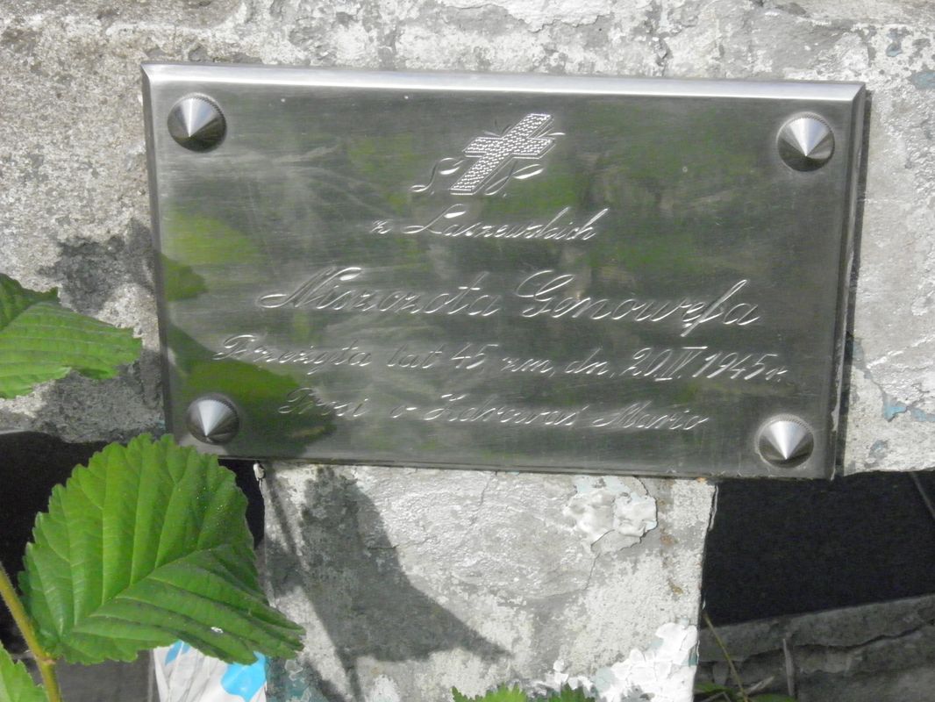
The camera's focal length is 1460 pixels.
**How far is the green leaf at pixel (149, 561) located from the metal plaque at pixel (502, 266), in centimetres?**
A string stretched from the green leaf at pixel (149, 561) to the metal plaque at pixel (502, 266) would measure 14.1 centimetres.

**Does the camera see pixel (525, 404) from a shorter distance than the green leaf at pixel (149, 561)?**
no

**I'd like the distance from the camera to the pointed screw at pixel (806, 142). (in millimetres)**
Relative to the camera, the pointed screw at pixel (806, 142) sits at a depth of 430 millimetres.

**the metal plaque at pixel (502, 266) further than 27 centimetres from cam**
yes

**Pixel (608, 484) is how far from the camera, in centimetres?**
From the lens, pixel (608, 484) is about 48.6 centimetres away.

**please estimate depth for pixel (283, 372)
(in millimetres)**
Pixel (283, 372) lies at roughly 464 millimetres from the camera.

